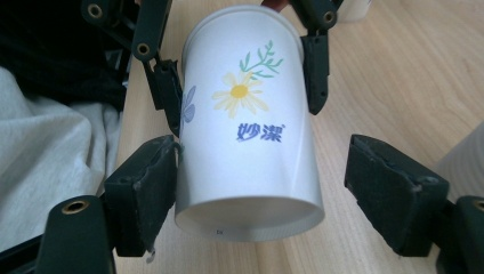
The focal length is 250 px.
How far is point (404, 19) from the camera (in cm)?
28.8
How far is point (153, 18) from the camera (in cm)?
10.8
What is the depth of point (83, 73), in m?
0.292
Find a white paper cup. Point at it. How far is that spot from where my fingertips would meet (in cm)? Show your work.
Where the fingertips would meet: at (261, 151), depth: about 11.2 cm
White paper cup: at (249, 191), depth: about 6.6 cm
Forward = object depth - fingertip depth = 6.6 - 11.2 = -4.6 cm
Right of the fingertips: about -0.7 cm
Down from the fingertips: about 0.8 cm
Total distance = sqrt(forward^2 + right^2 + down^2) = sqrt((-4.6)^2 + (-0.7)^2 + 0.8^2) = 4.7 cm
